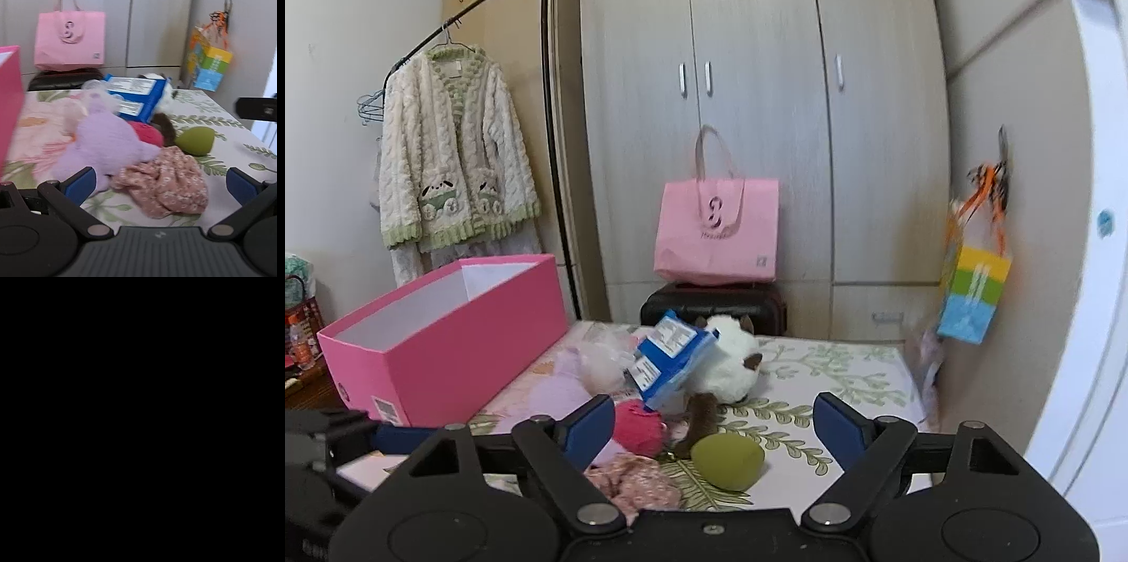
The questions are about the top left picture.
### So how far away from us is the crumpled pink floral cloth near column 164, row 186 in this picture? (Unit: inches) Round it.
8 in

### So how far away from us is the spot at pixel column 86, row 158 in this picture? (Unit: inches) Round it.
8 in

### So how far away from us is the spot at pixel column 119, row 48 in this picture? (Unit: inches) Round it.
40 in

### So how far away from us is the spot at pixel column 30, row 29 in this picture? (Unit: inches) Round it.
32 in

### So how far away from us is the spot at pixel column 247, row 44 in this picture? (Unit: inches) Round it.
26 in

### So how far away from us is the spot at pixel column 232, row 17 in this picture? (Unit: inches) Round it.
28 in

